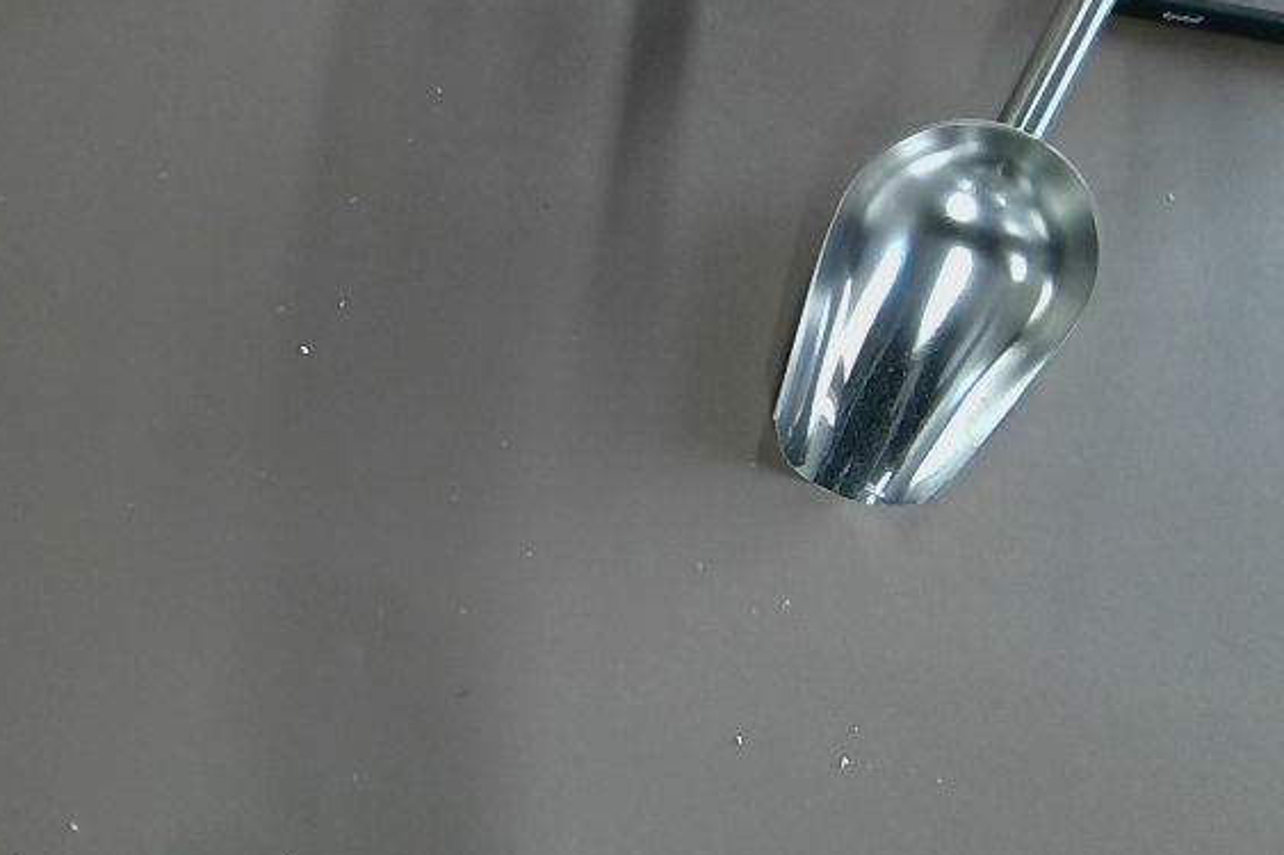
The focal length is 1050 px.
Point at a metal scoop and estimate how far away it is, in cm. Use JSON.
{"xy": [956, 265], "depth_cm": 39.2}
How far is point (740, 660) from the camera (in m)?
0.407
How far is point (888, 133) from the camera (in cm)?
43.1
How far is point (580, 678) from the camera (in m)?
0.405
